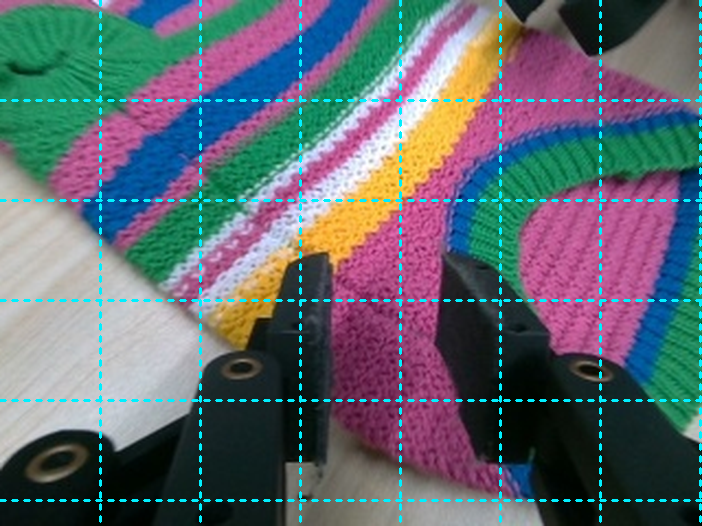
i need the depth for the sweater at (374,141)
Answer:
The depth is 151 millimetres.
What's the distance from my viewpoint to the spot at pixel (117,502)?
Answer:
About 59 millimetres from the camera.
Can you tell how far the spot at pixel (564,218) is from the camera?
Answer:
155 millimetres or so.
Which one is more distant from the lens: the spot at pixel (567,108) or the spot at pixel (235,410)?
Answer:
The spot at pixel (567,108), it's more distant.
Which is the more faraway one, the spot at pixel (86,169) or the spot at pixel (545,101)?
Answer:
Farther: the spot at pixel (545,101)
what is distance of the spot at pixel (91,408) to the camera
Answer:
116 millimetres from the camera.
